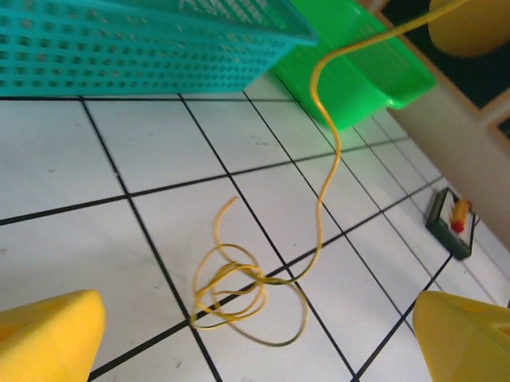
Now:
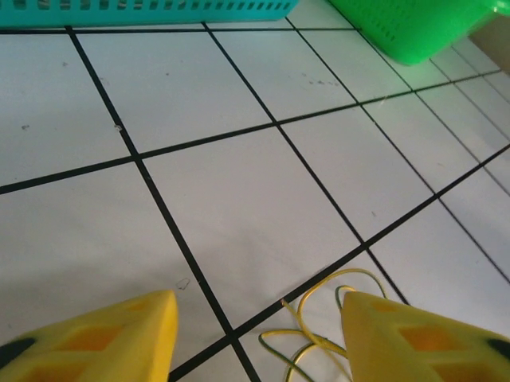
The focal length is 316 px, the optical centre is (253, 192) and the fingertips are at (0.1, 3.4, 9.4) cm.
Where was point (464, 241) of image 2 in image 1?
[361, 269]
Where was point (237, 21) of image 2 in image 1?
[205, 93]
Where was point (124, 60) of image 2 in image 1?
[121, 122]
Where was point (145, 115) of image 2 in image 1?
[134, 165]
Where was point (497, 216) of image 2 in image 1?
[388, 251]
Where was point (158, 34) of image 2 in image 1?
[146, 102]
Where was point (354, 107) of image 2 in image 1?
[288, 164]
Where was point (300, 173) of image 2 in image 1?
[243, 212]
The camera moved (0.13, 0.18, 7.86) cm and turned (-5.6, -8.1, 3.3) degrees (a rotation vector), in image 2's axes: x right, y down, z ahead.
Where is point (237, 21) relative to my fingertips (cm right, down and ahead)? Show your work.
Same point in image 1: (205, 93)
Lens distortion: small
With the camera's turn undone = (205, 93) rotated by (5.6, 8.1, -3.3) degrees = (243, 61)
Shift in y = 61 - 21 = 40 px
Pixels from centre = 61 - 192 = -131 px
Depth = (focal length · move down - pixels from centre · move ahead) / shift = (316 · 0.18 - (-131) · 7.86) / 40 = (56.88 - (-1029.66)) / 40 = 1086.54 / 40 = 27.2 cm
Right of the camera ≈ -1.4 cm
Down from the camera ≈ -14.9 cm
From the fingertips = (right, down, depth) - fingertips = (-1.4, -14.9, 27.2) - (0.1, 3.4, 9.4) = (-1.5, -18.3, 17.8) cm
Would closing now pinch that exact spot? no
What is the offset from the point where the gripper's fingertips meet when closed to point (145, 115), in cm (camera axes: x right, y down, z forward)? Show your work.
Same point in image 1: (134, 165)
Lens distortion: small
With the camera's turn undone = (134, 165) rotated by (5.6, 8.1, -3.3) degrees = (179, 141)
Shift in x = 179 - 145 = 34 px
Pixels from centre = 179 - 253 = -74 px
Depth = (focal length · move right - pixels from centre · move ahead) / shift = (316 · 0.13 - (-74) · 7.86) / 34 = (41.08 - (-581.64)) / 34 = 622.72 / 34 = 18.3 cm
Right of the camera = (x - centre x) · depth / focal length = (145 - 253) · 18.3 / 316 = -6.3 cm
Down from the camera = (y - centre y) · depth / focal length = (115 - 192) · 18.3 / 316 = -4.5 cm
From the fingertips = (right, down, depth) - fingertips = (-6.3, -4.5, 18.3) - (0.1, 3.4, 9.4) = (-6.4, -7.9, 8.9) cm
Would closing now pinch that exact spot? no
